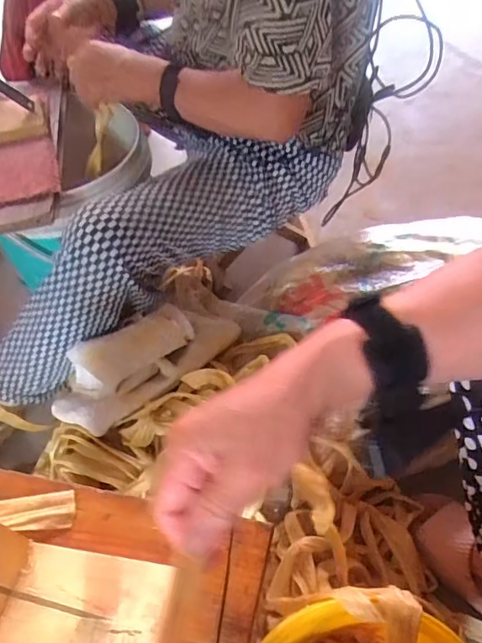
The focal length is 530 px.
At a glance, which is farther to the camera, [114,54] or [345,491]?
[114,54]

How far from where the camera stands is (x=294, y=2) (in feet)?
2.110

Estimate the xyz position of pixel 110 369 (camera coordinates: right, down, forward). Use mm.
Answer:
(-178, 70, 757)

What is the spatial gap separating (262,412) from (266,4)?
0.559 metres

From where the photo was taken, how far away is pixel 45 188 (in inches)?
31.59

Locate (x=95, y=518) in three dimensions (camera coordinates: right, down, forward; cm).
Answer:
(-10.3, 14.1, 37.9)

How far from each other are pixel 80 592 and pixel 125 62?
2.384 ft

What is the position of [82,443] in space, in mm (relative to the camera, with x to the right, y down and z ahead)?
(-228, 181, 786)

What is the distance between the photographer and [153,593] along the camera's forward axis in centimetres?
32.8

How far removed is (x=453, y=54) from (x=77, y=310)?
4.766ft

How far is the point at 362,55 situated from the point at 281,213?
263 mm

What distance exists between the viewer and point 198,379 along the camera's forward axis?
0.720 metres

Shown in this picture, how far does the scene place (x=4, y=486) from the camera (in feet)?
1.313

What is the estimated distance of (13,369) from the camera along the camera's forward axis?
80.5cm

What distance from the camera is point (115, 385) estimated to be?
763 millimetres

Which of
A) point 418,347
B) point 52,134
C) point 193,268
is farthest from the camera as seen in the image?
point 193,268

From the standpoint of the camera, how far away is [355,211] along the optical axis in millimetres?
1238

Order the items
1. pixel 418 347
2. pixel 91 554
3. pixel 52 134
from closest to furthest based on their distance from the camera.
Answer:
pixel 418 347 → pixel 91 554 → pixel 52 134

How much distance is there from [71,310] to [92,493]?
1.308 ft

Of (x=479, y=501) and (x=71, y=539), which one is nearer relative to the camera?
(x=71, y=539)

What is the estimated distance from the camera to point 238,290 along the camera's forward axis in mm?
1082

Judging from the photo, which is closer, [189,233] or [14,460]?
[189,233]

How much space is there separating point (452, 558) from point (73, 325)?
0.613m
